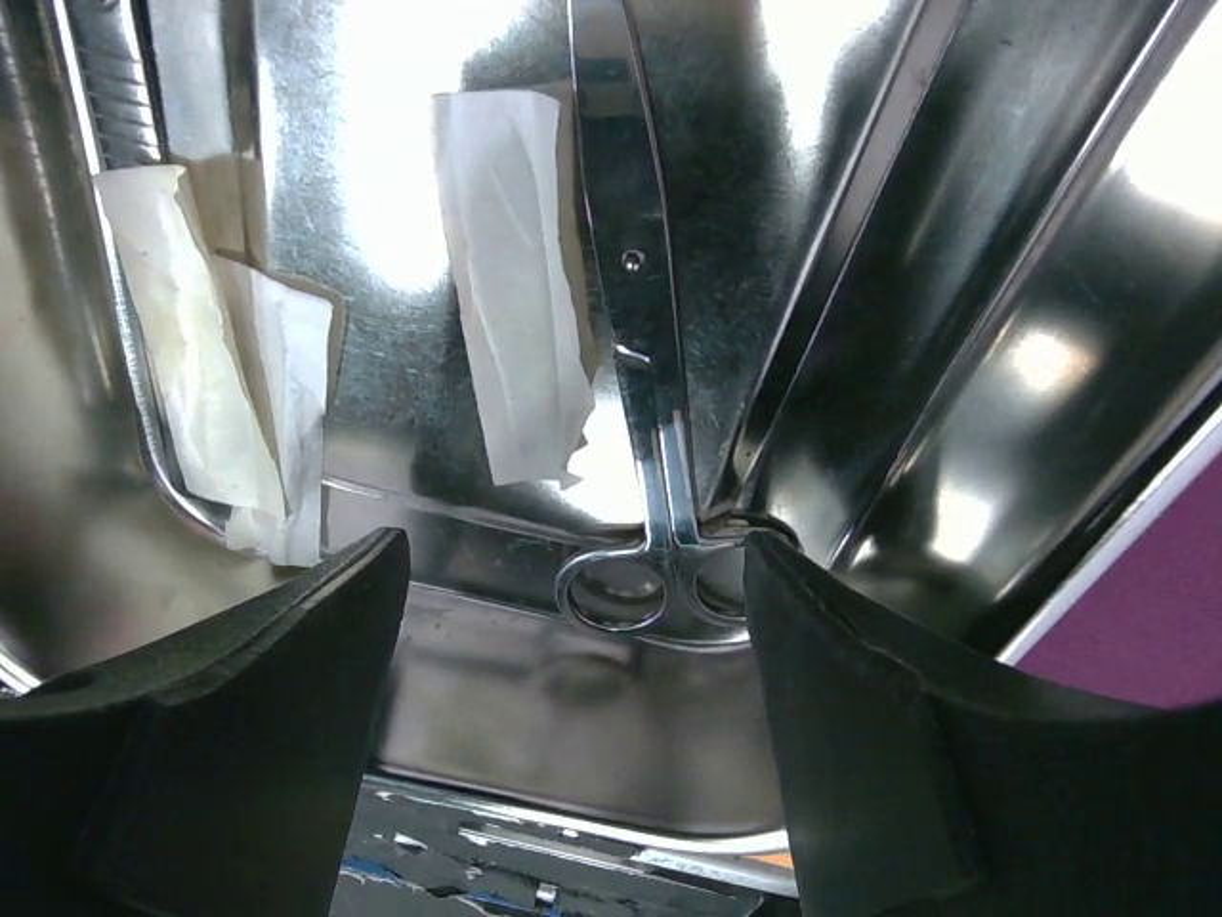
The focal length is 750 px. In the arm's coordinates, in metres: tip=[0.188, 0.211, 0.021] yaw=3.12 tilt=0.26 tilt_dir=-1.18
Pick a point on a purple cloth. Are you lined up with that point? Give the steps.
Purple cloth: at (1138, 639)
Spot straight below the gripper: (578, 525)
Error right in the picture ≈ 0.120 m
Error up in the picture ≈ -0.020 m
Picture right, in the arm's axes = (cos(yaw), sin(yaw)) = (cos(3.12), sin(3.12)) = (-1.000, 0.022)
Picture up, in the arm's axes = (-sin(yaw), cos(yaw)) = (-0.022, -1.000)
Move = error right × picture right + error up × picture up = 0.120 × (-1.000, 0.022) + (-0.020) × (-0.022, -1.000) = (-0.120, 0.023) m
Goal = tip + move = (0.188, 0.211) + (-0.120, 0.023) = (0.068, 0.234) m
Length of the move = √((-0.120)² + 0.023²) = 0.122 m
Lined up (within 0.02 m)? 0.122 ≥ 0.02, so no
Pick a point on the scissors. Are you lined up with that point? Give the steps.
Scissors: at (669, 568)
Spot straight below the gripper: (578, 525)
Error right in the picture ≈ 0.020 m
Error up in the picture ≈ -0.010 m
Picture right, in the arm's axes = (cos(yaw), sin(yaw)) = (cos(3.12), sin(3.12)) = (-1.000, 0.022)
Picture up, in the arm's axes = (-sin(yaw), cos(yaw)) = (-0.022, -1.000)
Move = error right × picture right + error up × picture up = 0.020 × (-1.000, 0.022) + (-0.010) × (-0.022, -1.000) = (-0.020, 0.010) m
Goal = tip + move = (0.188, 0.211) + (-0.020, 0.010) = (0.168, 0.221) m
Length of the move = √((-0.020)² + 0.010²) = 0.022 m
Lined up (within 0.02 m)? 0.022 ≥ 0.02, so no
